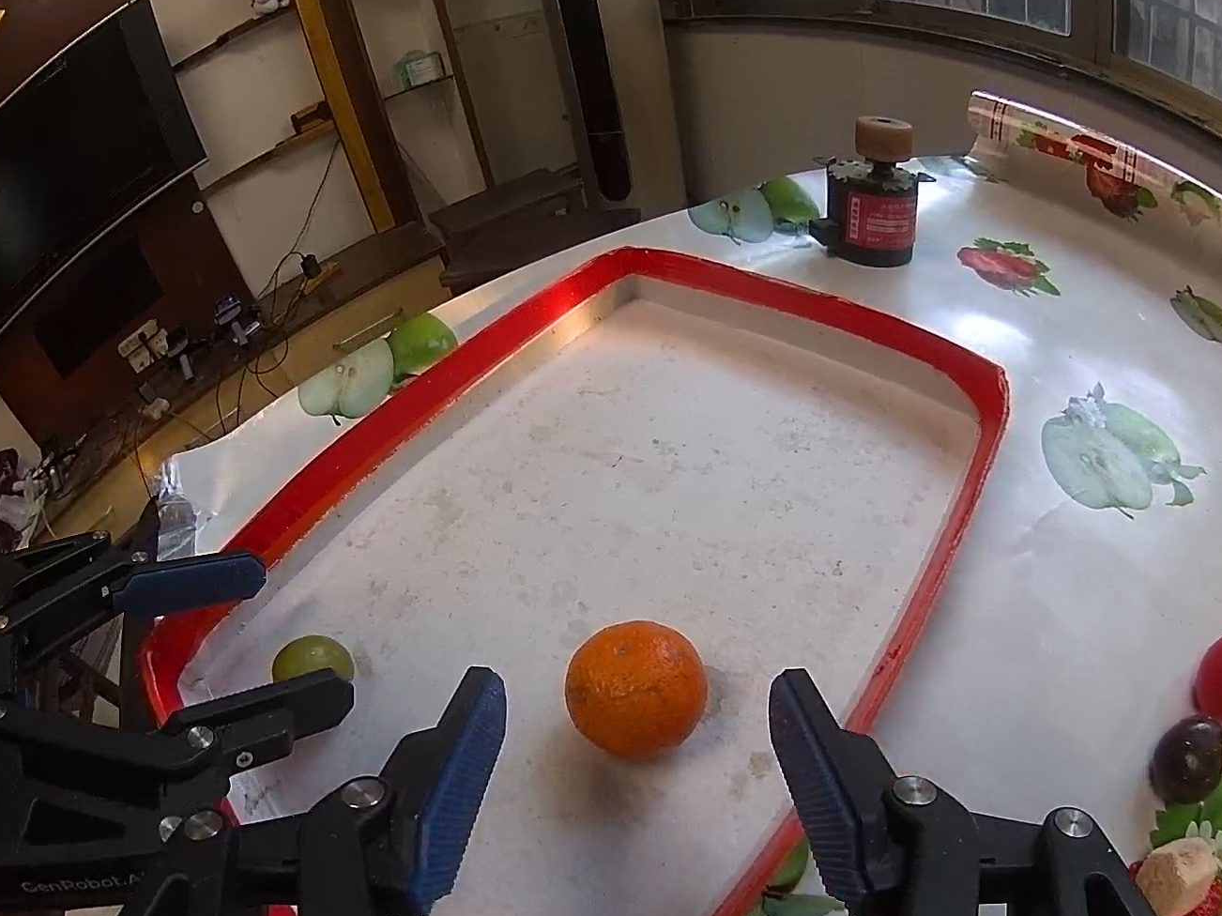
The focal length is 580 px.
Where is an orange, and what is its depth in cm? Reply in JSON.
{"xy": [636, 682], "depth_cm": 13.5}
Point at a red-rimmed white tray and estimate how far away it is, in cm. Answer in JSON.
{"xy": [751, 463], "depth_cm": 21.1}
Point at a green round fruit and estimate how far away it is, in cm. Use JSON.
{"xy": [308, 653], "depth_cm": 15.6}
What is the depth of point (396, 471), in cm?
23.0
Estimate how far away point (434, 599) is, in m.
0.19
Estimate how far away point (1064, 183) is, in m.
0.34
